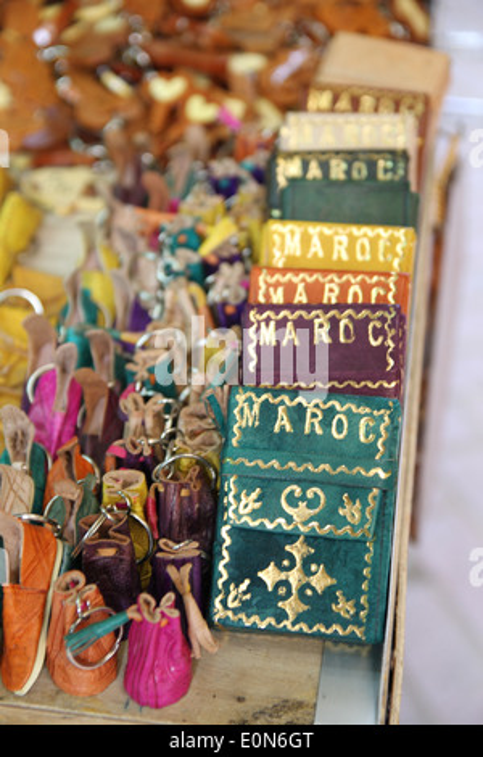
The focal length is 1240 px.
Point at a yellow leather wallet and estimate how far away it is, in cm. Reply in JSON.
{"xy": [338, 247], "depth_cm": 63.1}
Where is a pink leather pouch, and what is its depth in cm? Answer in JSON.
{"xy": [156, 654], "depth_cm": 50.8}
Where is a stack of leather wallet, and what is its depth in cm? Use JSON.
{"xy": [322, 374], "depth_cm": 56.1}
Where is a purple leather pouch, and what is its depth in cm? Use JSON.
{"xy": [326, 348], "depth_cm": 56.6}
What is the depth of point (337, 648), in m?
0.538
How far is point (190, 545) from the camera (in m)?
0.532
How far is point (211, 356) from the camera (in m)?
0.618
